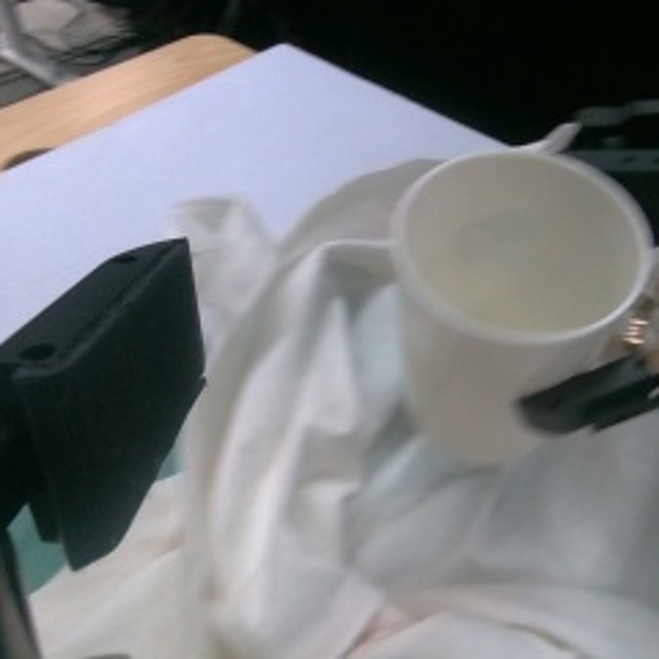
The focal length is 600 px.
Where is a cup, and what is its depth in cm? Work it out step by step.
Pixel: (520, 232)
Opposite edges: (511, 153), (541, 440)
Span in the image = √((541 - 511)² + (440 - 153)²) = 289 px
Real span ≈ 9.3 cm
Distance = focal length × real span / span in the image = 600 × 9.3 / 289 = 19.3 cm
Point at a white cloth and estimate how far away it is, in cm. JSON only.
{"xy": [437, 558], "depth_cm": 25.8}
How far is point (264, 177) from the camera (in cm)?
42.3
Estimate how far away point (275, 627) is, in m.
0.16
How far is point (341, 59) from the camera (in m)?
1.37
